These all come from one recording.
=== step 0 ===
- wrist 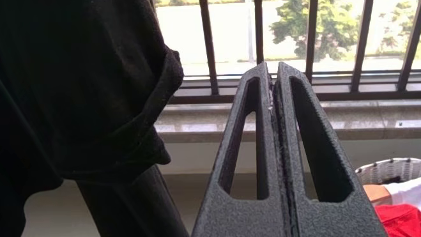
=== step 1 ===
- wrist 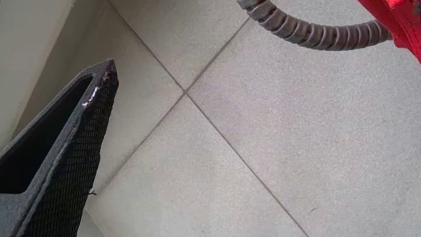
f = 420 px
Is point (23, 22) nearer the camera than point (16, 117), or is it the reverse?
point (23, 22)

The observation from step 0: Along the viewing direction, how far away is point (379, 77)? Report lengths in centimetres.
about 110.1 cm

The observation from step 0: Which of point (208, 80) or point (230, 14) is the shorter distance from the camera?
point (230, 14)

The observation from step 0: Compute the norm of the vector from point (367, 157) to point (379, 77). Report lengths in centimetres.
about 23.2 cm

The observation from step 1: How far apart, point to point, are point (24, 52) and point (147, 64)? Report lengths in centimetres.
about 22.0 cm

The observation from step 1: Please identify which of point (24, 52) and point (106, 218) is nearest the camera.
point (24, 52)

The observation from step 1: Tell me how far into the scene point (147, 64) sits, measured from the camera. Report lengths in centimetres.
about 81.3 cm

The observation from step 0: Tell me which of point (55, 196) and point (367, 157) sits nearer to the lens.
point (367, 157)

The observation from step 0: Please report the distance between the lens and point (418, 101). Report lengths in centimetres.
about 110.5 cm

